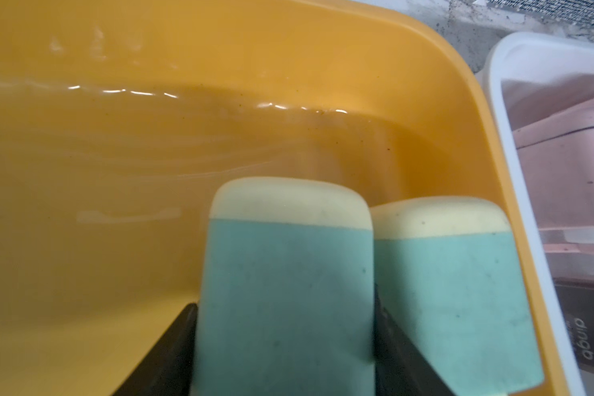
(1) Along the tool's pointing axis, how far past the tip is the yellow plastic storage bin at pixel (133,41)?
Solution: 3.1 inches in the pointing direction.
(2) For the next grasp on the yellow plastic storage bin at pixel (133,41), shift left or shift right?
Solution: Looks like left.
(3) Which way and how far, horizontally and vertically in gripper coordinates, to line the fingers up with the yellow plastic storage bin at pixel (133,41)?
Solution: It's 2.8 inches to the left and 3.1 inches up in the gripper's frame.
